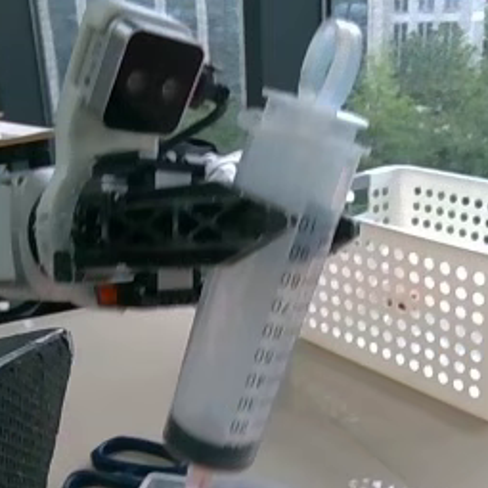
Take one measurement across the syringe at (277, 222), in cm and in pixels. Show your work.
Actual span ≈ 17.5 cm
Endpoints: (196, 463), (345, 23)
Apparent span = √((345 − 196)² + (463 − 23)²) = 465 px
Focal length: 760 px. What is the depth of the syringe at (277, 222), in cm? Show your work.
Depth = focal length × actual span / apparent span = 760 × 17.5 / 465 = 28.6 cm
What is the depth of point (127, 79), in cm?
29.5
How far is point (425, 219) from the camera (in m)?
0.67
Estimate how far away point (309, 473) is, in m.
0.47
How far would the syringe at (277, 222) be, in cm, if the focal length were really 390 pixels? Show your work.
Depth = focal length × actual span / apparent span = 390 × 17.5 / 465 = 14.7 cm
